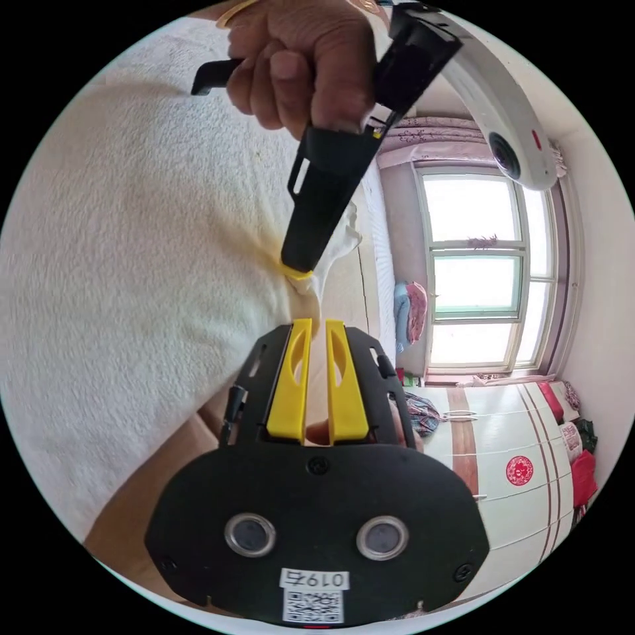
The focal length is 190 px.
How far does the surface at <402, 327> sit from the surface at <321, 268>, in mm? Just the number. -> 1974
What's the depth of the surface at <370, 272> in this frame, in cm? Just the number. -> 70.7
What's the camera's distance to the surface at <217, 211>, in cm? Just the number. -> 11.9
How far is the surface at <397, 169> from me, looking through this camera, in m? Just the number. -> 1.726
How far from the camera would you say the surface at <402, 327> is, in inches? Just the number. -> 78.5
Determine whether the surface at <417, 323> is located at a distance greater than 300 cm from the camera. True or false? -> false
